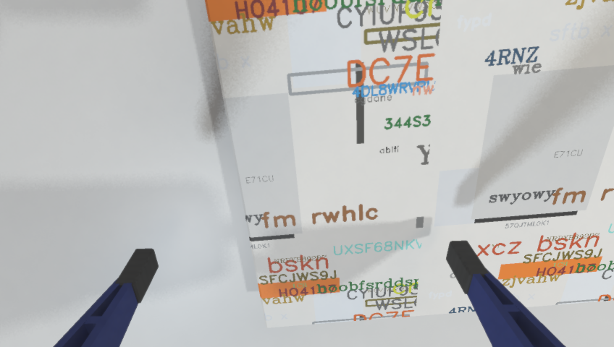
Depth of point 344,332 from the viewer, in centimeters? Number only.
19.2

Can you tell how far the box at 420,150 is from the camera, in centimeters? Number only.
11.7

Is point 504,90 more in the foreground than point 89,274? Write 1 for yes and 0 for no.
1

